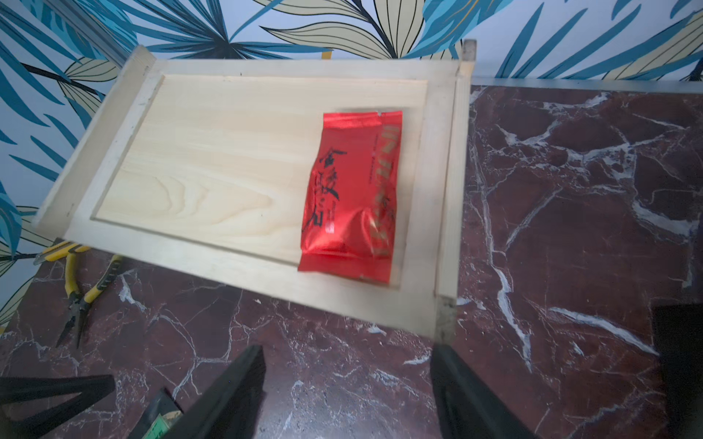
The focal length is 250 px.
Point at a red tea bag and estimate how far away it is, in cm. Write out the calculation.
Location: (348, 240)
Endpoints: (344, 276), (359, 113)
Apparent size = √((359 − 344)² + (276 − 113)²) = 164 px
Real size ≈ 10.1 cm
Depth = focal length × real size / apparent size = 250 × 10.1 / 164 = 15.4 cm
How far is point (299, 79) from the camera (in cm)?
21.3
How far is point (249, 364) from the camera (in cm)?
8.2
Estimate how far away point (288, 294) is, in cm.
15.4
